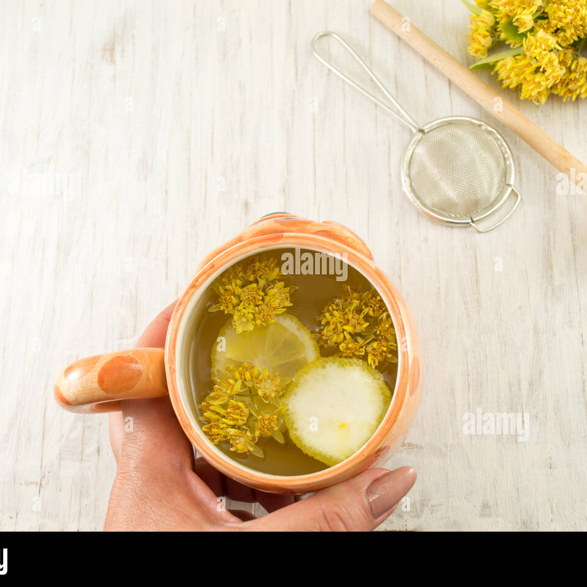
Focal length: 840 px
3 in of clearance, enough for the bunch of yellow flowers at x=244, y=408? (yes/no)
Yes.
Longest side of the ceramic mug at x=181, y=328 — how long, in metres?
That's around 0.121 m.
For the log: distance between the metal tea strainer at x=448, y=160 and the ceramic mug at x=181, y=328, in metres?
I'd say 0.178 m.
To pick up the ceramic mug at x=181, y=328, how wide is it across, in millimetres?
It's about 85 mm across.
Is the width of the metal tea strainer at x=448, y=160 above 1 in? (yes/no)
Yes.
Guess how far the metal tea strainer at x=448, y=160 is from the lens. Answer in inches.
About 15.7 in from the camera.
